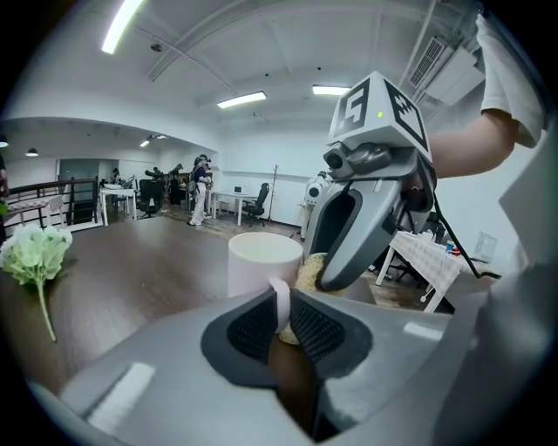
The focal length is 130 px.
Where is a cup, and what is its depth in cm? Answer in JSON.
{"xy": [262, 265], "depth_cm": 10.1}
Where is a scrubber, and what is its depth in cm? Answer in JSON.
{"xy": [311, 272], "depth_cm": 9.7}
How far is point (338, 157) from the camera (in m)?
0.110
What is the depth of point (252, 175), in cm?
375.3
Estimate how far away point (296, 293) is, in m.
0.081
